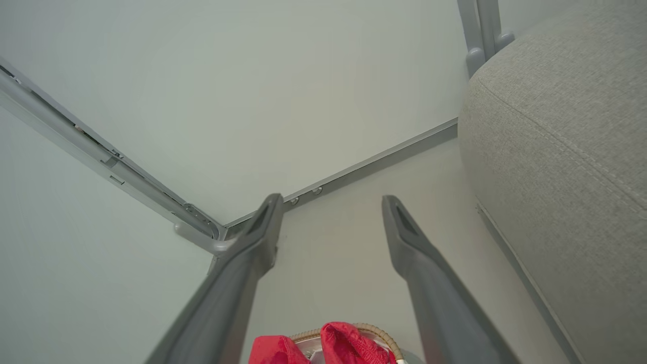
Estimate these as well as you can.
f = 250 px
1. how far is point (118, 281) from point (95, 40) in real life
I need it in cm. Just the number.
55.0
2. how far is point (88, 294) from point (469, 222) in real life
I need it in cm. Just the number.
84.0
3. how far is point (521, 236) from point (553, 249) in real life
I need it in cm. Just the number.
6.6
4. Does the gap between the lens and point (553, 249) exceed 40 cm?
no
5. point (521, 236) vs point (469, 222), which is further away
point (469, 222)
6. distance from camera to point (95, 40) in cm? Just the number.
51.9
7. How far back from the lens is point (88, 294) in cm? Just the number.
50.6
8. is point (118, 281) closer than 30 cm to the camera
no
